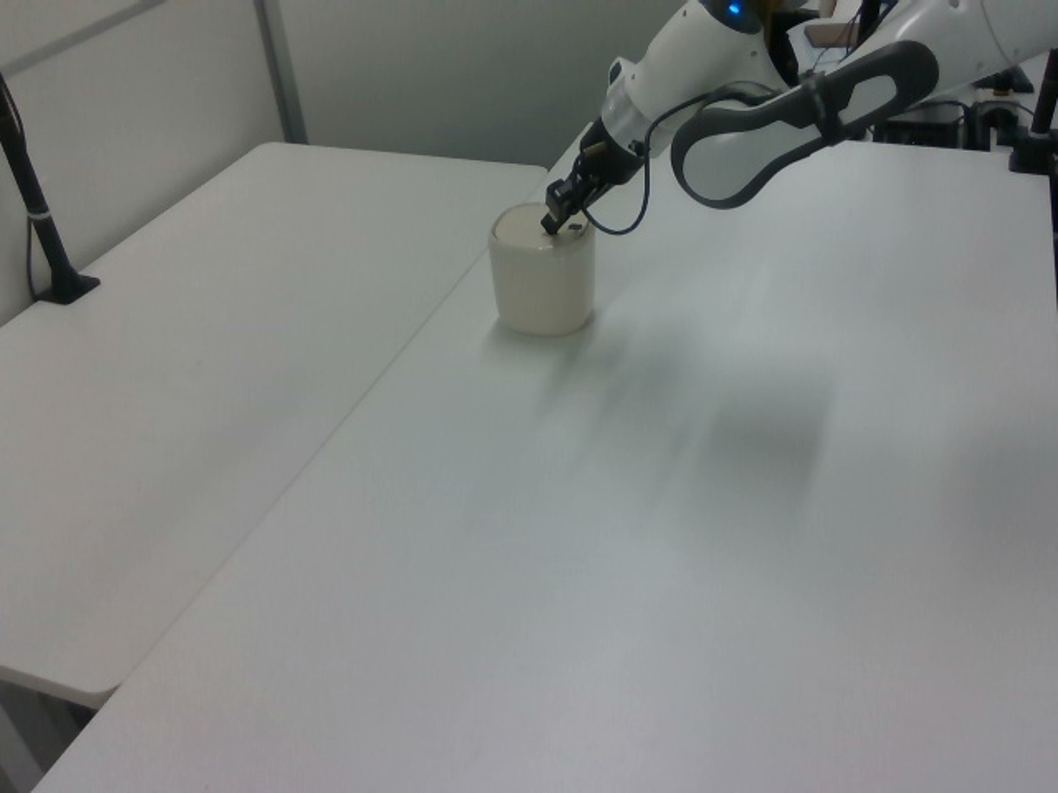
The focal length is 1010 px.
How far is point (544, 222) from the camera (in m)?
1.249
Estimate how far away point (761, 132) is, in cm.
95.2
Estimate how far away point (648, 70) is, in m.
1.049
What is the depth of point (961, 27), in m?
0.875
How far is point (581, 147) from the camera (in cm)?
115.2
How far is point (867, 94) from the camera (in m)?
0.905
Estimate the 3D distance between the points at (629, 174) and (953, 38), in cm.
37.6
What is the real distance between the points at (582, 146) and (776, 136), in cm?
26.6
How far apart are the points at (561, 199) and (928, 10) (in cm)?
43.2
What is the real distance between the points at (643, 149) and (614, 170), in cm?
5.2
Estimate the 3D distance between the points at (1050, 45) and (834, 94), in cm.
18.5
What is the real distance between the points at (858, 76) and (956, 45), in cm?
8.4
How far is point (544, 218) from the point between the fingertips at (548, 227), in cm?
2.1
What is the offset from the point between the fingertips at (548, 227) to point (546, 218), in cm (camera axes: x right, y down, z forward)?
-0.2, -0.7, -2.1
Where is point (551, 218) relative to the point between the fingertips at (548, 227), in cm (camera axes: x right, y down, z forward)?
0.4, -0.6, -2.6
